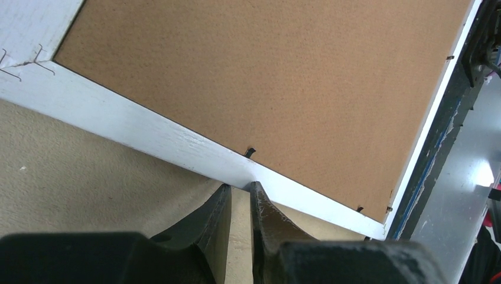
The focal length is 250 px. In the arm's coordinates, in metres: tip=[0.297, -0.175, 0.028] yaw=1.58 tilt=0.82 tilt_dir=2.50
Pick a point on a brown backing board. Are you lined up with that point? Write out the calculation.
Brown backing board: pixel (296, 78)
Where the gripper would land if it went straight down: (236, 184)
Error right in the image ≈ 0.046 m
Error up in the image ≈ 0.063 m
Image right, in the arm's axes = (cos(yaw), sin(yaw)) = (cos(1.58), sin(1.58)) = (-0.009, 1.000)
Image up, in the arm's axes = (-sin(yaw), cos(yaw)) = (-1.000, -0.009)
Move = error right * image right + error up * image up = 0.046 * (-0.009, 1.000) + 0.063 * (-1.000, -0.009) = (-0.063, 0.045) m
New position = tip + move = (0.297, -0.175) + (-0.063, 0.045) = (0.234, -0.130) m
Length of the move = sqrt((-0.063)^2 + 0.045^2) = 0.077 m
Lined up (within 0.02 m)? 0.077 >= 0.02, so no
